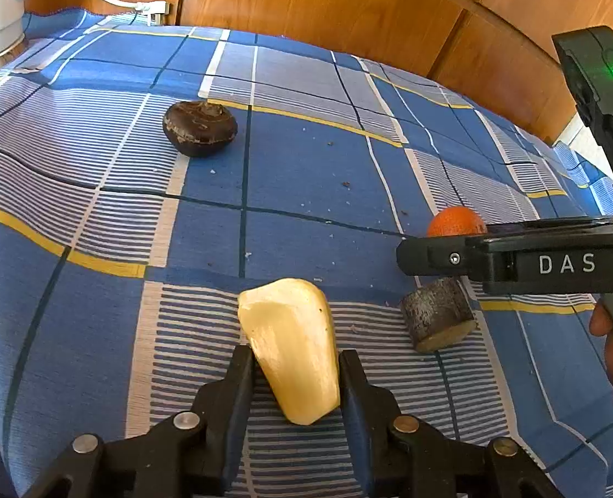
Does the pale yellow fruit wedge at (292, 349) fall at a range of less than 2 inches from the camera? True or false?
False.
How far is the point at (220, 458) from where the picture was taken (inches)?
2.5 inches.
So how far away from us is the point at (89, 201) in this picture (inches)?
5.5 inches.
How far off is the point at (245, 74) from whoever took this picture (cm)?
27.1 centimeters.
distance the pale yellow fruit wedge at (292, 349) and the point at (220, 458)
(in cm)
4.4 centimeters.
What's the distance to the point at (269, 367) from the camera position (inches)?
4.0 inches.
